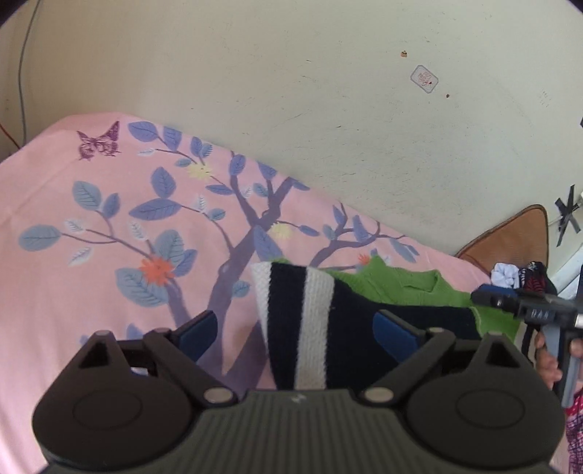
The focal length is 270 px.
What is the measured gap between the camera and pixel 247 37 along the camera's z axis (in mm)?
210

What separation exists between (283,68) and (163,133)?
153mm

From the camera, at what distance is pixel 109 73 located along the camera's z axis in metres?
0.206

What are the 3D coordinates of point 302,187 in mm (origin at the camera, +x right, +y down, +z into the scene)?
(5, -77, 325)

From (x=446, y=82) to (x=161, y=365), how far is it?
0.359 metres

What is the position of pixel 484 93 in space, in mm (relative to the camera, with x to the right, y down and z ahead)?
(236, -199, 240)

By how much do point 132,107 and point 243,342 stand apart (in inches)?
11.45

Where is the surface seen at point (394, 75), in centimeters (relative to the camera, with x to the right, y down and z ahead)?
(10.6, -19.2, 24.0)

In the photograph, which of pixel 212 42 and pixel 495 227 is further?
pixel 495 227

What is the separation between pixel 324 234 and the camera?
0.300m

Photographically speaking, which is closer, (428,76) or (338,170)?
(428,76)

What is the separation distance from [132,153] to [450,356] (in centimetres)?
32.0

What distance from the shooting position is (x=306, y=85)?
0.252 metres

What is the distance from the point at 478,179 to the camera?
33.2 centimetres

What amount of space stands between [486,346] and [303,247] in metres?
0.204

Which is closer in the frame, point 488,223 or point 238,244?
point 238,244

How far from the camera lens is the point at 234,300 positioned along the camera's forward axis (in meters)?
0.187

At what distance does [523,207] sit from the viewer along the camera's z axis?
0.365 m

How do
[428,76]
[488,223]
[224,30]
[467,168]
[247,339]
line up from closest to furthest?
[247,339] < [224,30] < [428,76] < [467,168] < [488,223]

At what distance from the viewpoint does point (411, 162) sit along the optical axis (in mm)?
318

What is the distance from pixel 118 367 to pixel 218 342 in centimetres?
9.9

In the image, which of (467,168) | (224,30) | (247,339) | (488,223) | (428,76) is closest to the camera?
(247,339)

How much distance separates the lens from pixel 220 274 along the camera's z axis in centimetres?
19.7
